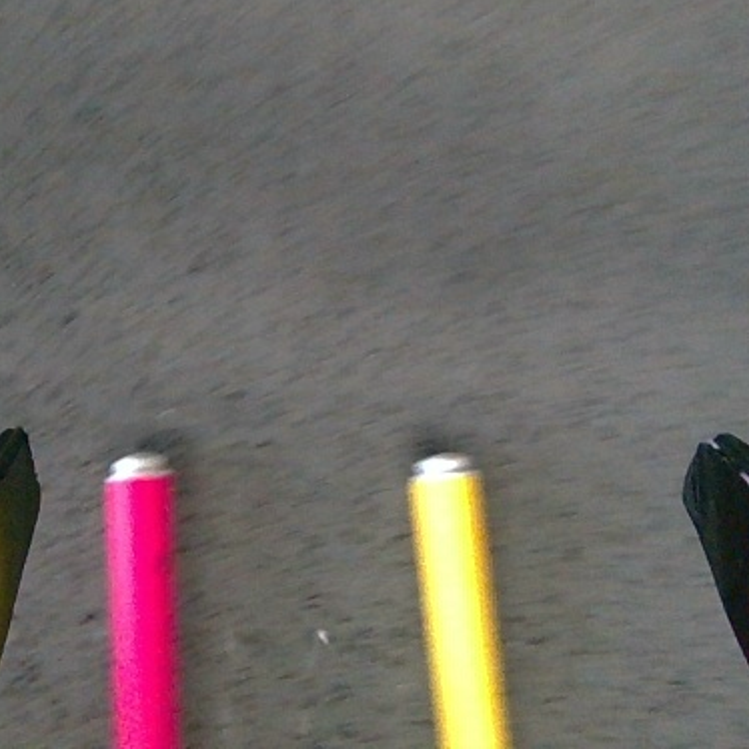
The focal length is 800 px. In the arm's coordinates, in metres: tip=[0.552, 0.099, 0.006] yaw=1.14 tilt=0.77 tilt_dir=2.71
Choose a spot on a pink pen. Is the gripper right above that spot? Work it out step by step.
Pink pen: pixel (143, 479)
Spot straight below the gripper: (313, 466)
Gap right in the image ≈ -0.040 m
Gap up in the image ≈ -0.003 m
Image right, in the arm's axes = (cos(yaw), sin(yaw)) = (cos(1.14), sin(1.14)) = (0.418, 0.909)
Image up, in the arm's axes = (-sin(yaw), cos(yaw)) = (-0.909, 0.418)
Move = gap right × image right + gap up × image up = -0.040 × (0.418, 0.909) + (-0.003) × (-0.909, 0.418) = (-0.014, -0.038) m
New position = tip + move = (0.552, 0.099) + (-0.014, -0.038) = (0.538, 0.061) m
Distance to move = √((-0.014)² + (-0.038)²) = 0.040 m
Lined up (within 0.02 m)? 0.040 ≥ 0.02, so no
